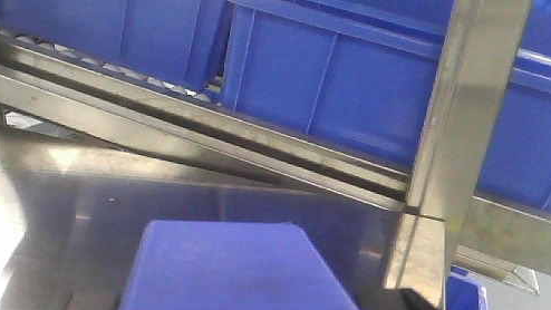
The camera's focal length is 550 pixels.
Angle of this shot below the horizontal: 26°
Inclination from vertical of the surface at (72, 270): 90°
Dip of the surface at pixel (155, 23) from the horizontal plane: 89°
